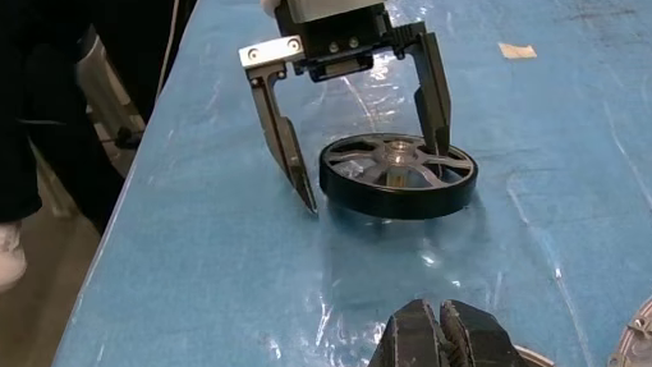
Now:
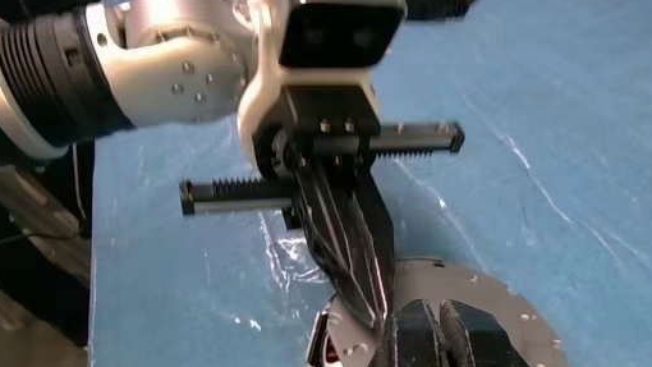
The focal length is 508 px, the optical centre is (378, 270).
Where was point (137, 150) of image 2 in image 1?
[216, 83]
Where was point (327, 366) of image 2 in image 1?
out of view
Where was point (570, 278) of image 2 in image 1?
out of view
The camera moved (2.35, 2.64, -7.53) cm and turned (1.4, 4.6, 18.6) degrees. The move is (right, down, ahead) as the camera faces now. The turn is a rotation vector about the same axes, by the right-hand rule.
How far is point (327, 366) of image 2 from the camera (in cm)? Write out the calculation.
In image 1: out of view, so can't triangulate
Depth by eye ≈ 22.3 cm
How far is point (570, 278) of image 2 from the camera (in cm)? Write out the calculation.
In image 1: out of view, so can't triangulate
Depth by eye ≈ 26.3 cm
